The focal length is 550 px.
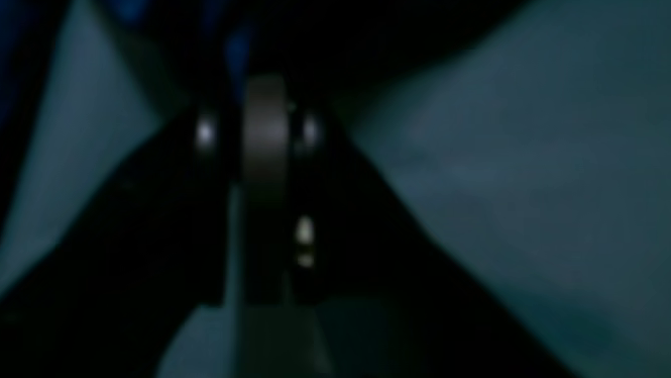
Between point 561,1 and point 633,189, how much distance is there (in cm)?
3.7

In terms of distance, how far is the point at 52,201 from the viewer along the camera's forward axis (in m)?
0.144

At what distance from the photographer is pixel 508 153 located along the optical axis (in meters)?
0.113

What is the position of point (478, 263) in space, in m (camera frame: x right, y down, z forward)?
(0.029, 0.015, 0.120)

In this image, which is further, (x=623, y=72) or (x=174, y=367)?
(x=174, y=367)

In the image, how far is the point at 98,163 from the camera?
0.454ft

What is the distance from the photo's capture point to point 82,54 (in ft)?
0.431

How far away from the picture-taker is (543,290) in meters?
0.118

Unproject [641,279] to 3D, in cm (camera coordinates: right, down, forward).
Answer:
(5.7, 1.7, 11.3)

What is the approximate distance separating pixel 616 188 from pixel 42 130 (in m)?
0.136

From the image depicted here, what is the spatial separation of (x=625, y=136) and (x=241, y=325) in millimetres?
94

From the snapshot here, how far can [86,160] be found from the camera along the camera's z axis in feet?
0.456

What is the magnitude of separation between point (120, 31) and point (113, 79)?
12 millimetres

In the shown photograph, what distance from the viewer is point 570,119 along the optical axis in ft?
0.356

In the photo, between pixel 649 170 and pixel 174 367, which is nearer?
pixel 649 170

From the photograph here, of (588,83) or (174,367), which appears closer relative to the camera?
(588,83)

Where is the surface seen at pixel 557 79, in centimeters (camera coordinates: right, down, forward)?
(4.0, -2.1, 10.7)

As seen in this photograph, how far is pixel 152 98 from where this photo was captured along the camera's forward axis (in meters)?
0.130

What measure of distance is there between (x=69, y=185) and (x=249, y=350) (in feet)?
0.216

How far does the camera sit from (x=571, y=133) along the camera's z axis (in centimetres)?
10.9
